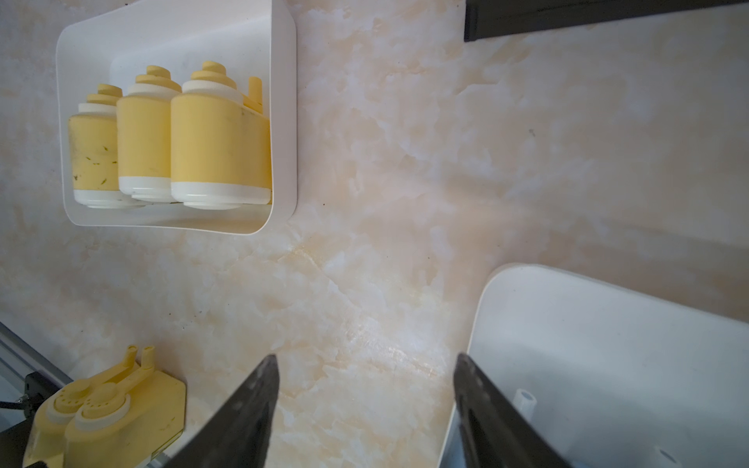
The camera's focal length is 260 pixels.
The off-center distance of the white storage box at (173, 34) from the gripper centerline is 8 inches left.
The vertical component of the white storage box at (173, 34)'s offset from the gripper axis, in the wrist image, is 5 inches up.
The axial distance from the jaws to the white storage box at (173, 34) is 10 inches.
